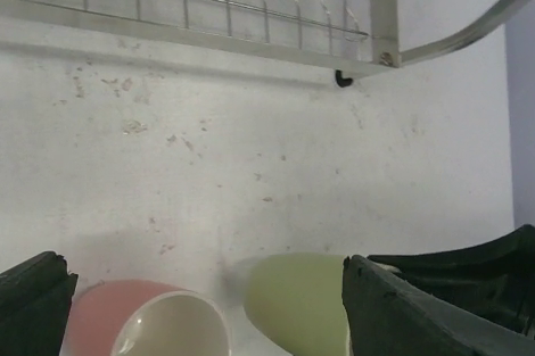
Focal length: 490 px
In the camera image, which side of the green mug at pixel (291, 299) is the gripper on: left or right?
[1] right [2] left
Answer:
2
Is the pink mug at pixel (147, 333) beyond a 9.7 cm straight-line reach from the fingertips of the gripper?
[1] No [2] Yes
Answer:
2
